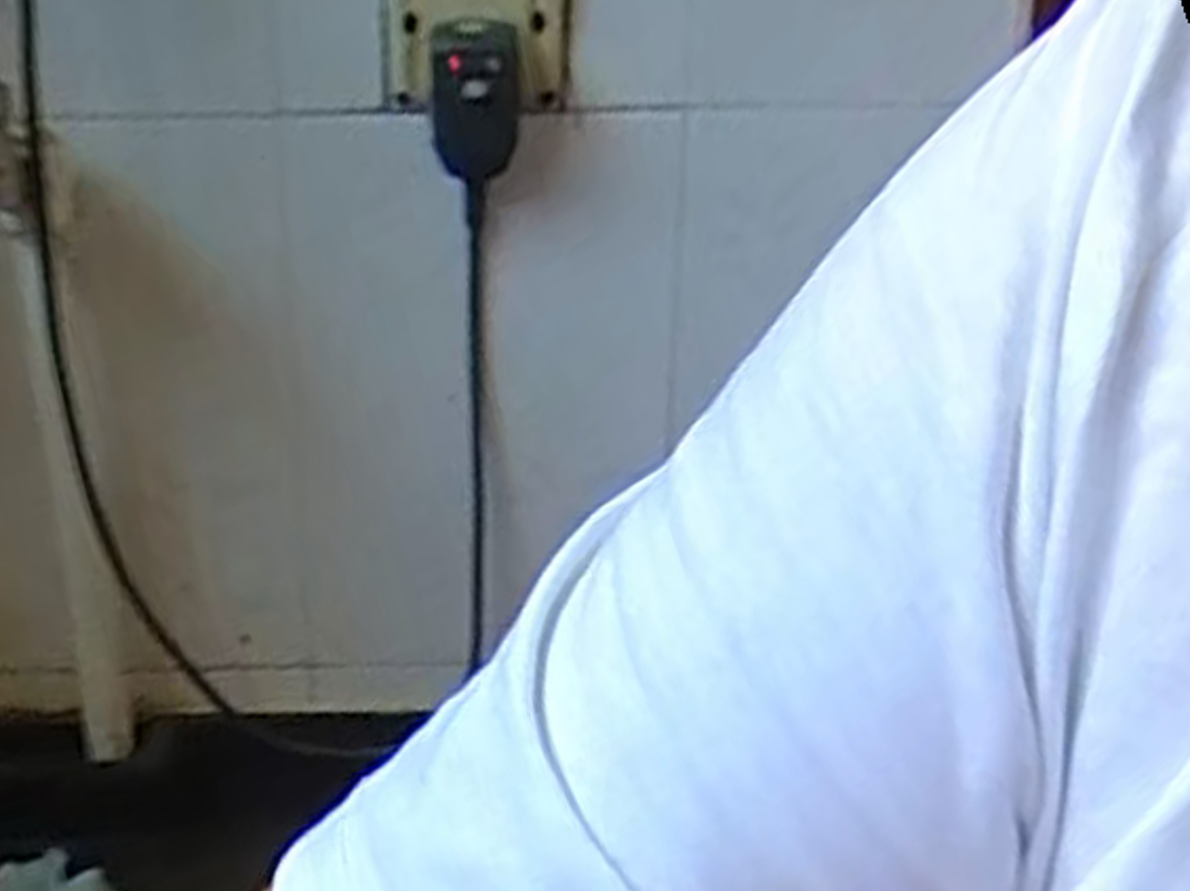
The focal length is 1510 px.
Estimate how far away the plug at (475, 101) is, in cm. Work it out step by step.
Endpoints: (475, 20), (475, 200)
Real size ≈ 8.4 cm
Size in pixels = 200 - 20 = 180 px
Depth = focal length · real size / size in pixels = 1510 · 8.4 / 180 = 70.5 cm
